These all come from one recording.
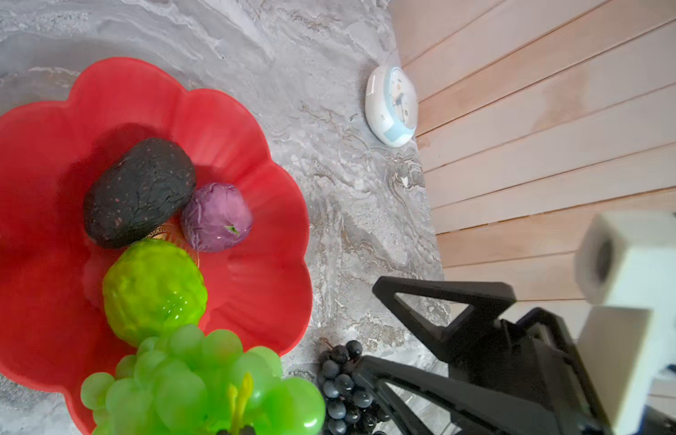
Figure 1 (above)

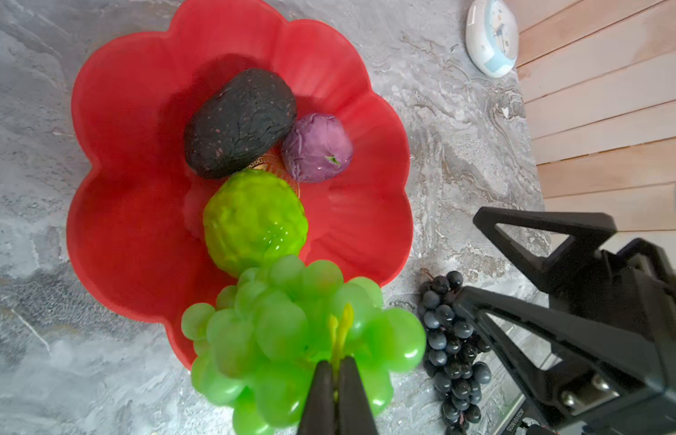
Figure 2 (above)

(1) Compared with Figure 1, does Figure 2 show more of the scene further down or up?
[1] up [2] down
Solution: 2
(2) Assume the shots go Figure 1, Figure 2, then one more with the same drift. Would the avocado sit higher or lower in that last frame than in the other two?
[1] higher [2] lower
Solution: 1
